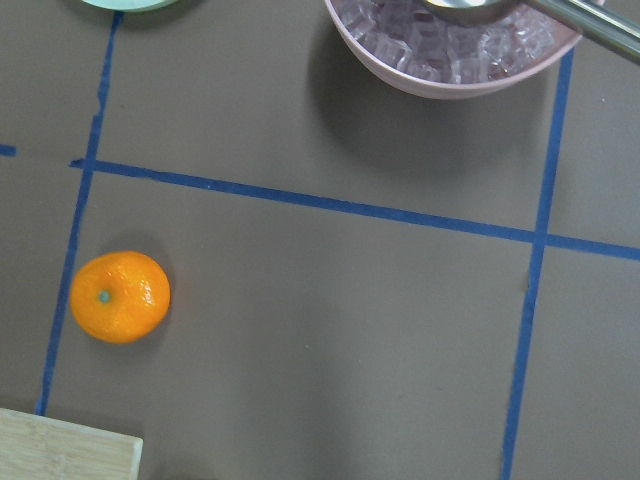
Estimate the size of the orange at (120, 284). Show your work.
Physical size: about 7.1 cm
Opposite edges: (120, 252), (120, 342)
Size in pixels = 342 - 252 = 90 px
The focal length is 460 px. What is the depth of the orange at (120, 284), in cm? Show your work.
Depth = focal length * physical size / size in pixels = 460 * 7.1 / 90 = 36.3 cm
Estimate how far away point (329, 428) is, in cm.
39.4
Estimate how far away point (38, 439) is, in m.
0.405
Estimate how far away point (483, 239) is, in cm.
39.3
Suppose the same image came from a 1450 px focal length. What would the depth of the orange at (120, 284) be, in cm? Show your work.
Depth = focal length * physical size / size in pixels = 1450 * 7.1 / 90 = 114.4 cm
